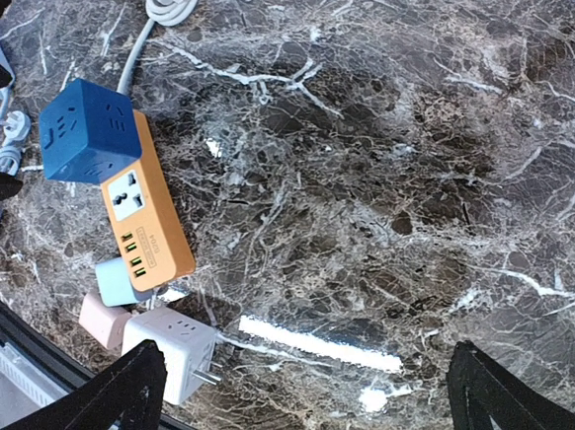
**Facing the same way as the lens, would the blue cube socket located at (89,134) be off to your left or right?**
left

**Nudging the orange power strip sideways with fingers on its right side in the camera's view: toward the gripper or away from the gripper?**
away from the gripper

